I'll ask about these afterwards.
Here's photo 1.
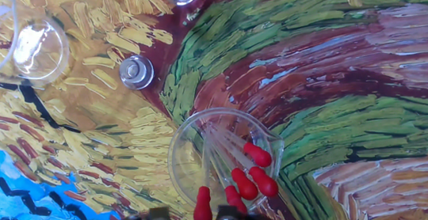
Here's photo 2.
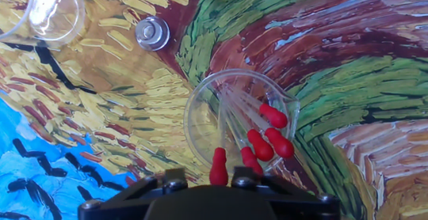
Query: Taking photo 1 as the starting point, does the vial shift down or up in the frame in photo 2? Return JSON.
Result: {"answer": "up"}
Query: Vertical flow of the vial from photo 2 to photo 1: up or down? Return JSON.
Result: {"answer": "down"}
